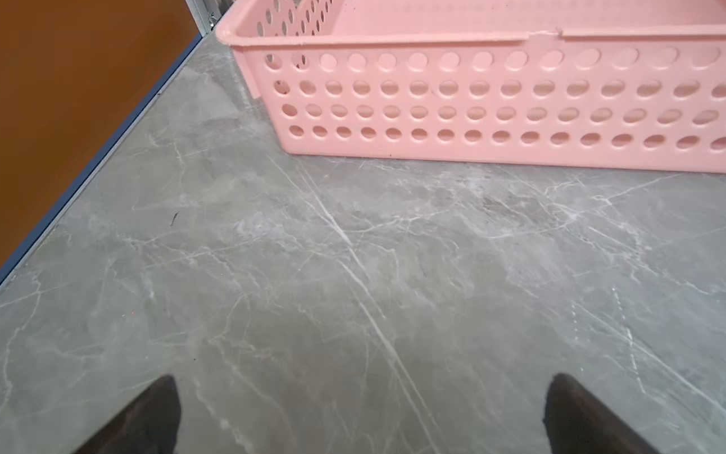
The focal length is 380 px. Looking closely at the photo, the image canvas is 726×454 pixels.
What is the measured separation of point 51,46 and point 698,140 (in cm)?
41.1

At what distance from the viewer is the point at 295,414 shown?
0.16 meters

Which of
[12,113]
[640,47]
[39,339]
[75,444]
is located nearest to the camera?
[640,47]

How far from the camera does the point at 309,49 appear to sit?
0.563ft

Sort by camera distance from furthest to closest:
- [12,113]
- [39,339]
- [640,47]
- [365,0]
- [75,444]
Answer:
[365,0]
[12,113]
[39,339]
[75,444]
[640,47]

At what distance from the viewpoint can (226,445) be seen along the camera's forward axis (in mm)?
160

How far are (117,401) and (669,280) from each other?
249 mm

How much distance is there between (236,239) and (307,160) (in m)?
0.06

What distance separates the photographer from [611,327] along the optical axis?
0.540ft

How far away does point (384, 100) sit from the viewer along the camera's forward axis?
0.19m

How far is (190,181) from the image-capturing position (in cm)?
24.3

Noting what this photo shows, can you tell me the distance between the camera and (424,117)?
0.646 ft

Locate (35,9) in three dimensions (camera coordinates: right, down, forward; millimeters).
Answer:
(-234, -146, 255)

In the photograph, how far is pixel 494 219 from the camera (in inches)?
7.86

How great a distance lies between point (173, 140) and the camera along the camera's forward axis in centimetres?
26.8

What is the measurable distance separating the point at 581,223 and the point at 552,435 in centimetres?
12.3

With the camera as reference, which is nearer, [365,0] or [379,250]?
[379,250]

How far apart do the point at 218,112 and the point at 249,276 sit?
140 mm

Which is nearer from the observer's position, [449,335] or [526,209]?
[449,335]

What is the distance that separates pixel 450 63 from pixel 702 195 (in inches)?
5.74

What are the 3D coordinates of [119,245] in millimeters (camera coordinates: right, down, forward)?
(-141, 9, 222)

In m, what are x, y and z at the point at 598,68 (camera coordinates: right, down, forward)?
(0.101, -0.064, 0.156)

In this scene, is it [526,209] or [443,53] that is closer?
[443,53]
